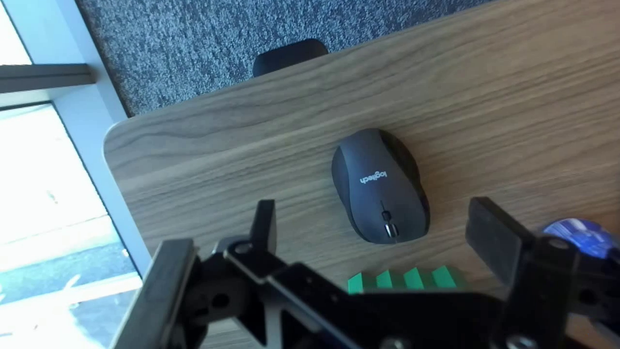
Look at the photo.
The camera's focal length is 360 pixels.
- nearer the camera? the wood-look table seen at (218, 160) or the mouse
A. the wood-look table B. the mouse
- B
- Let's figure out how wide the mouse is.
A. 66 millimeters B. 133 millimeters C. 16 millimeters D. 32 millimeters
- A
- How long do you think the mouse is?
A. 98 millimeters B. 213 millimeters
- A
